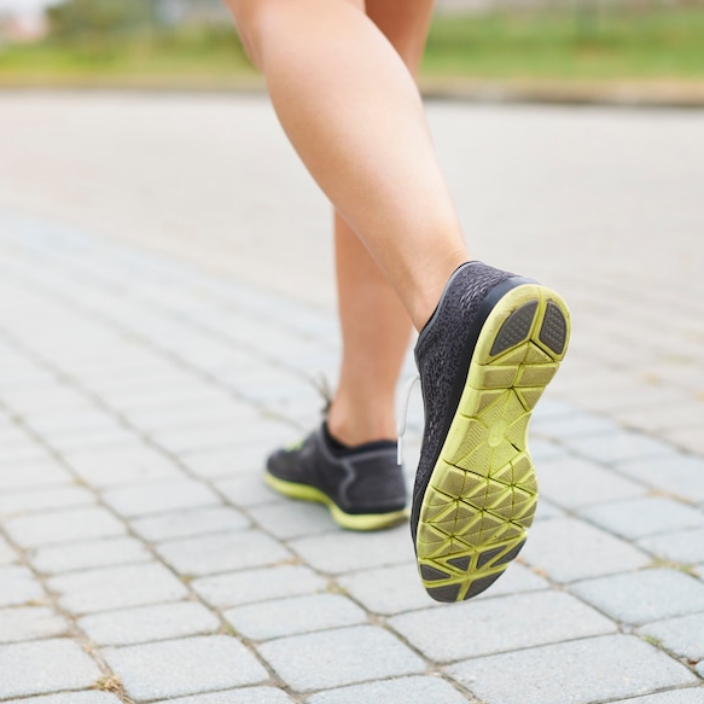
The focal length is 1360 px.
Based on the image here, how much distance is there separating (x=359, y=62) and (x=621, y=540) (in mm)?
989

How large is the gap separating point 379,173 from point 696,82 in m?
14.2

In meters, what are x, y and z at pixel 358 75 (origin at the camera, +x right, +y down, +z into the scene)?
(0.01, -0.39, 1.89)

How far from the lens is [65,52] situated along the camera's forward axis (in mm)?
35591

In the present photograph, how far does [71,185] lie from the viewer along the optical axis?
8901 mm

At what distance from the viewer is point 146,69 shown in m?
27.7

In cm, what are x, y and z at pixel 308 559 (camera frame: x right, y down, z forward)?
(-7, 36, 233)

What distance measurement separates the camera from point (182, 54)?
30.6m

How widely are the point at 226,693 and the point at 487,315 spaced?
63 centimetres

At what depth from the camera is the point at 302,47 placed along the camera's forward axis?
1.92 metres

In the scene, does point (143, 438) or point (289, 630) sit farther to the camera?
point (143, 438)

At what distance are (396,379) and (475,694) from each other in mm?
836

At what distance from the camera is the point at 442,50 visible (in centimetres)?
2385

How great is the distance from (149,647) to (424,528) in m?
0.51

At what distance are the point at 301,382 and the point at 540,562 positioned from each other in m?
1.43

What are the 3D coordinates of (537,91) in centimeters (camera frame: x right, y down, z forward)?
(206, -288, 1502)

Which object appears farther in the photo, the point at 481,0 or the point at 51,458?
the point at 481,0

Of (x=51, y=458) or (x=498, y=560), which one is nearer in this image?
(x=498, y=560)

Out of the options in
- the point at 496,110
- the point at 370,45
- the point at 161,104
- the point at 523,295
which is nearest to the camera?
the point at 523,295

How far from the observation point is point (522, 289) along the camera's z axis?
164cm

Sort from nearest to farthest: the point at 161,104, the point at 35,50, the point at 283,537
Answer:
the point at 283,537 < the point at 161,104 < the point at 35,50

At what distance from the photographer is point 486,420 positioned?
1711 millimetres

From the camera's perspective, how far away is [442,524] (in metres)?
1.72
